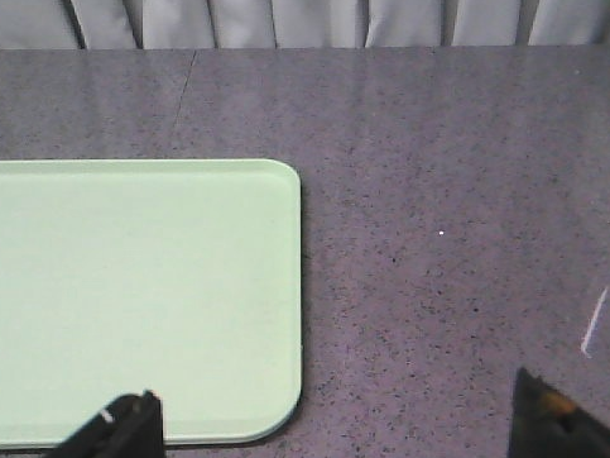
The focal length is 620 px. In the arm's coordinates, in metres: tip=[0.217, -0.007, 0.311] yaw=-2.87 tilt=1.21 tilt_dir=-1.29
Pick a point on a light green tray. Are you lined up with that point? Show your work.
Light green tray: at (96, 303)
Spot straight below the gripper: below the image
Error right in the image ≈ -0.160 m
Error up in the image ≈ 0.228 m
Image right, in the arm's axes = (cos(yaw), sin(yaw)) = (cos(-2.87), sin(-2.87)) = (-0.963, -0.268)
Image up, in the arm's axes = (-sin(yaw), cos(yaw)) = (0.268, -0.963)
Move = error right * image right + error up * image up = -0.160 * (-0.963, -0.268) + 0.228 * (0.268, -0.963) = (0.215, -0.177) m
Goal = tip + move = (0.217, -0.007) + (0.215, -0.177) = (0.432, -0.184) m
Length of the move = sqrt(0.215^2 + (-0.177)^2) = 0.278 m
Lined up (within 0.02 m)? 0.278 >= 0.02, so no
